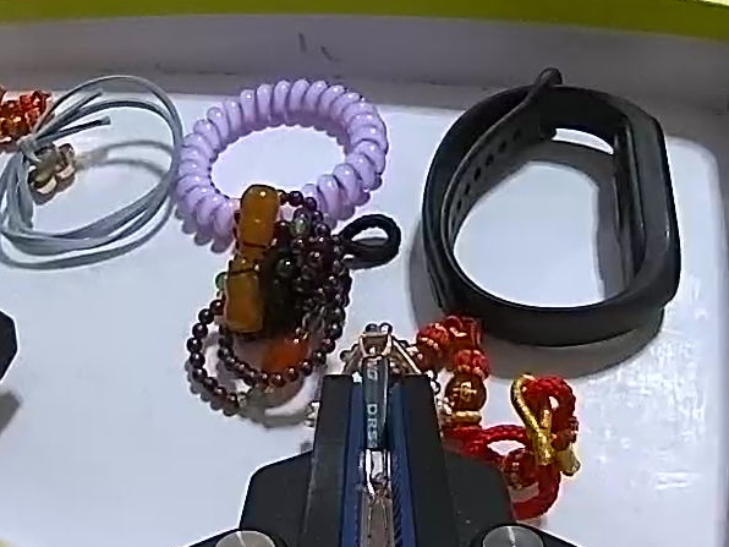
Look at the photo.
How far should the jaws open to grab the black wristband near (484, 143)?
around 0.053 m
